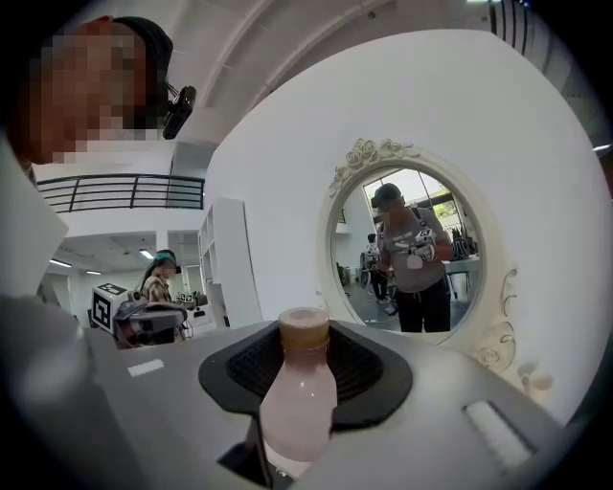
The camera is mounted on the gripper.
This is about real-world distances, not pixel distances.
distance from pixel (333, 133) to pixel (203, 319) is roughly 2.647 m
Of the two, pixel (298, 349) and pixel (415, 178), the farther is pixel (415, 178).
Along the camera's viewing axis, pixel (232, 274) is 1.001 m out.
